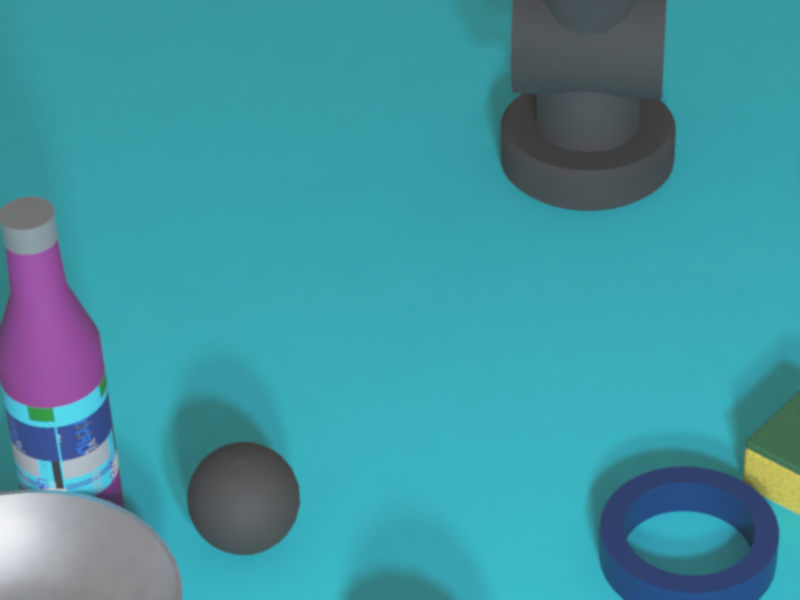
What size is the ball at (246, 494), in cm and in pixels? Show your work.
True span ~ 6.6 cm
Edge pixels: (203, 538), (283, 458)
Apparent span = sqrt((283 - 203)**2 + (538 - 458)**2) = 113 px
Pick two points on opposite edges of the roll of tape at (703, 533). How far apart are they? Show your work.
True span ~ 10.3 cm
Edge pixels: (600, 533), (778, 533)
Apparent span = 778 - 600 = 178 px
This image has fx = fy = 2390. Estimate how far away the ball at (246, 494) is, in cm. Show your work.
Depth = focal length * true span / apparent span = 2390 * 6.6 / 113 = 139.6 cm
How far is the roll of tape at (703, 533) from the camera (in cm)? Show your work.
Depth = focal length * true span / apparent span = 2390 * 10.3 / 178 = 138.3 cm
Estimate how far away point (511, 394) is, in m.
1.519
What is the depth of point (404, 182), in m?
1.697
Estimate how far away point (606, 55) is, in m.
1.595
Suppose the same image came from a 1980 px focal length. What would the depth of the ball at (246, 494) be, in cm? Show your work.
Depth = focal length * true span / apparent span = 1980 * 6.6 / 113 = 115.6 cm
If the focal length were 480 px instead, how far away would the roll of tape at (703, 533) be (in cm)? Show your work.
Depth = focal length * true span / apparent span = 480 * 10.3 / 178 = 27.8 cm
